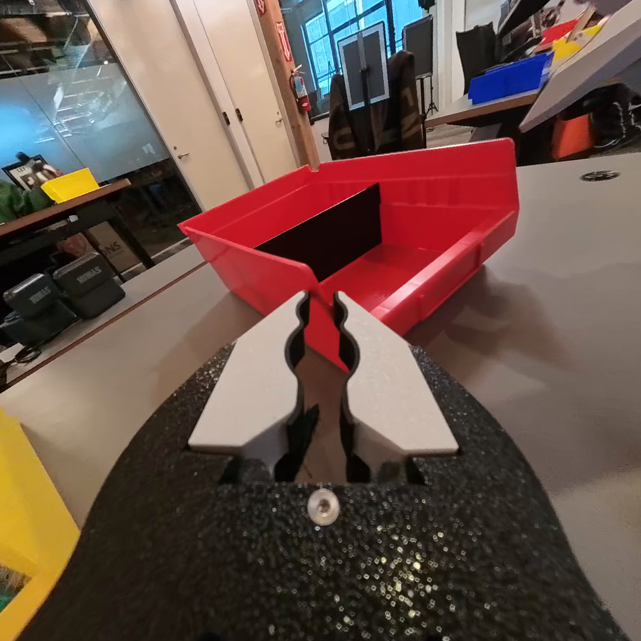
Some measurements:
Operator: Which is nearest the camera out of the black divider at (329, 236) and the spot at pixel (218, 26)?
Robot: black divider at (329, 236)
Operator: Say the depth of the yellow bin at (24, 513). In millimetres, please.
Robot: 132
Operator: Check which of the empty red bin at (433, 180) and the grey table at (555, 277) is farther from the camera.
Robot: empty red bin
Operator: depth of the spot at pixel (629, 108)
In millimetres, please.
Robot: 1927
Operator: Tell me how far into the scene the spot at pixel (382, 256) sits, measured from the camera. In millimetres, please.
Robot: 325
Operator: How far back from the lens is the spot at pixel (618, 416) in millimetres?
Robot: 139
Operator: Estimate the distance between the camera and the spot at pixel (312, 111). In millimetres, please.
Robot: 4440
